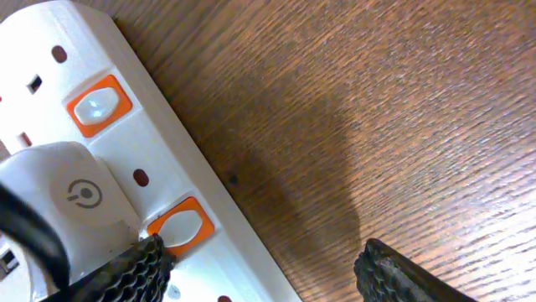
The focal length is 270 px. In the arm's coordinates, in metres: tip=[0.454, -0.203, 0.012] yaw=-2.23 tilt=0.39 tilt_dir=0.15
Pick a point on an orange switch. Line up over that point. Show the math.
Orange switch: at (180, 226)
Spot straight below the gripper: (278, 228)
Offset right in the picture ≈ -0.031 m
Offset up in the picture ≈ 0.007 m
Picture right, in the arm's axes = (cos(yaw), sin(yaw)) = (cos(-2.23), sin(-2.23)) = (-0.612, -0.790)
Picture up, in the arm's axes = (-sin(yaw), cos(yaw)) = (0.790, -0.612)
Move = offset right · picture right + offset up · picture up = -0.031 · (-0.612, -0.790) + 0.007 · (0.790, -0.612) = (0.025, 0.020) m
Target = tip + move = (0.454, -0.203) + (0.025, 0.020) = (0.479, -0.183) m
Distance to move = √(0.025² + 0.020²) = 0.032 m
Already lined up (within 0.02 m)? 0.032 ≥ 0.02, so no
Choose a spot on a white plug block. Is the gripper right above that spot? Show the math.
White plug block: at (79, 197)
Spot straight below the gripper: (278, 228)
Offset right in the picture ≈ -0.045 m
Offset up in the picture ≈ 0.024 m
Picture right, in the arm's axes = (cos(yaw), sin(yaw)) = (cos(-2.23), sin(-2.23)) = (-0.612, -0.790)
Picture up, in the arm's axes = (-sin(yaw), cos(yaw)) = (0.790, -0.612)
Move = offset right · picture right + offset up · picture up = -0.045 · (-0.612, -0.790) + 0.024 · (0.790, -0.612) = (0.046, 0.021) m
Target = tip + move = (0.454, -0.203) + (0.046, 0.021) = (0.500, -0.182) m
Distance to move = √(0.046² + 0.021²) = 0.051 m
Lined up (within 0.02 m)? 0.051 ≥ 0.02, so no
